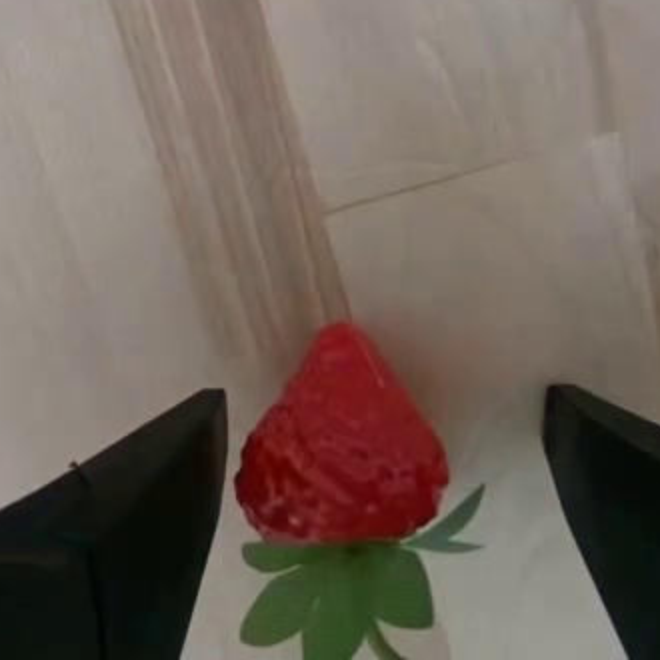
Please report the left/right offset of the red strawberry seen at column 345, row 469 from the gripper. Measure in cm. Reply in plain English.
0.8 centimeters left.
